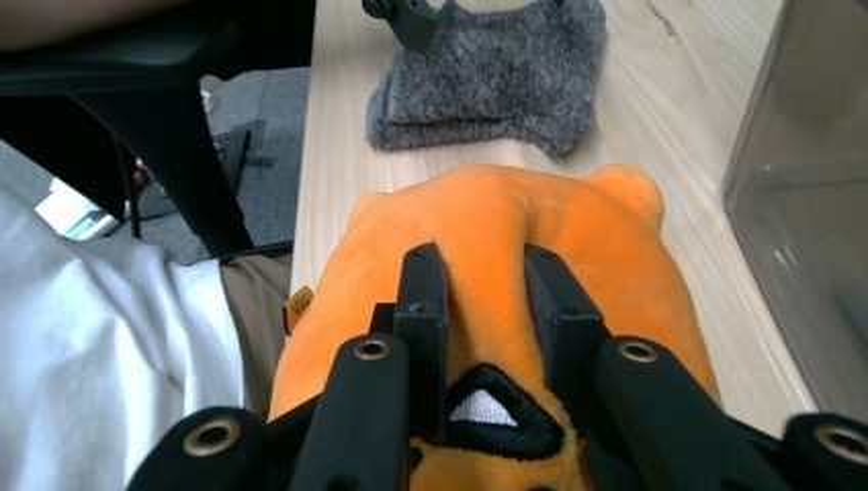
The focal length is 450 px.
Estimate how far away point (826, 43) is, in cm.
12.8
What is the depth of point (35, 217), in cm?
28.6
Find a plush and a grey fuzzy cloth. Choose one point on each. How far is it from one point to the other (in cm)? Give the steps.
Plush: pixel (490, 209), depth ≈ 10.4 cm
Grey fuzzy cloth: pixel (502, 80), depth ≈ 25.7 cm
Difference in the image plane ≈ 9.1 cm
Depth difference = 25.7 - 10.4 = 15.3 cm
Straight-line distance = sqrt(difference in the image plane^2 + depth difference^2) = sqrt(9.1^2 + 15.3^2) = 17.8 cm
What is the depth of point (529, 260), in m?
0.092
